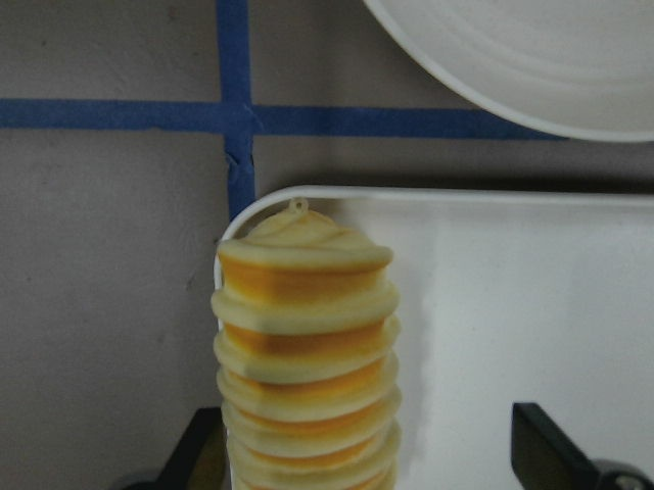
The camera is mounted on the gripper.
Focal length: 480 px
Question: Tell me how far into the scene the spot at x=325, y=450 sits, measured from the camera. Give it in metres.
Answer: around 0.162m

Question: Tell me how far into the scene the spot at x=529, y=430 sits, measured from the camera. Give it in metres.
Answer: around 0.132m

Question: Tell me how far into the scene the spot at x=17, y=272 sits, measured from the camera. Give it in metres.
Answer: around 0.186m

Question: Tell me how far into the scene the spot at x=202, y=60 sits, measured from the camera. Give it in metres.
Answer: around 0.155m

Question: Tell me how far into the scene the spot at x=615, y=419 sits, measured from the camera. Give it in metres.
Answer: around 0.215m

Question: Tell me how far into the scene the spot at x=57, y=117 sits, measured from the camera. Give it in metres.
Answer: around 0.162m

